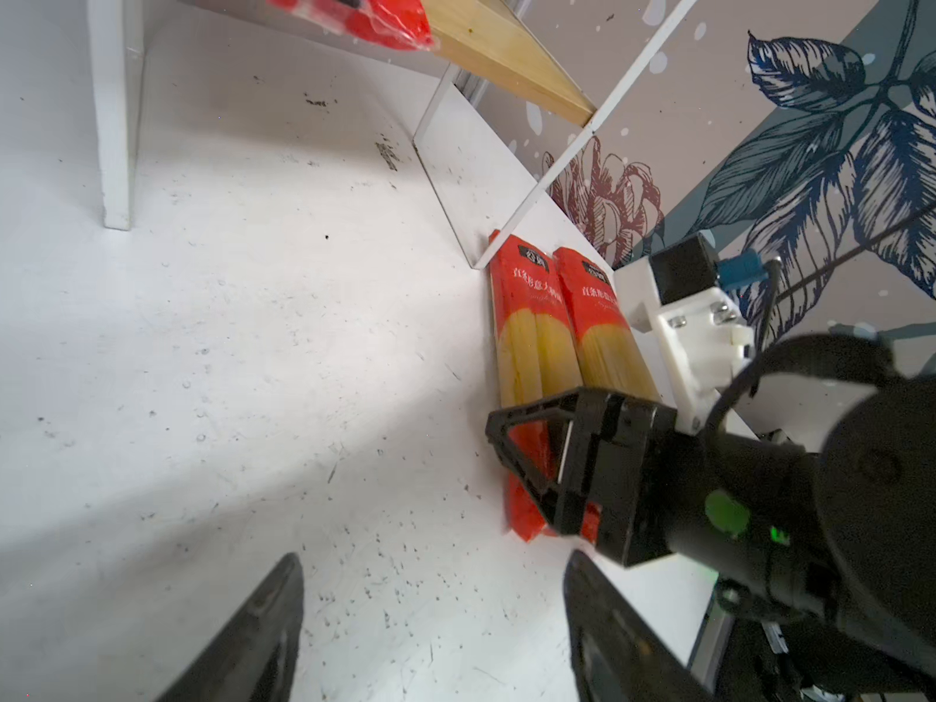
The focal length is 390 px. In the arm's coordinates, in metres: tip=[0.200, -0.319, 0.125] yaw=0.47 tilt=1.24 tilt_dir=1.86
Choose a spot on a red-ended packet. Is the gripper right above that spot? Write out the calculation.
Red-ended packet: pixel (389, 23)
Going straight down, the gripper lands at: (305, 639)
Offset right in the image ≈ -0.044 m (measured in the arm's xy plane; from this camera angle, the point appears right of the landing spot)
Offset up in the image ≈ 0.146 m
Image right, in the arm's axes = (cos(yaw), sin(yaw)) = (cos(0.47), sin(0.47)) = (0.892, 0.453)
Image up, in the arm's axes = (-sin(yaw), cos(yaw)) = (-0.453, 0.892)
Move = offset right × image right + offset up × image up = -0.044 × (0.892, 0.453) + 0.146 × (-0.453, 0.892) = (-0.105, 0.110) m
Goal = tip + move = (0.200, -0.319) + (-0.105, 0.110) = (0.095, -0.209) m
Length of the move = √((-0.105)² + 0.110²) = 0.152 m
Lined up (within 0.02 m)? 0.152 ≥ 0.02, so no
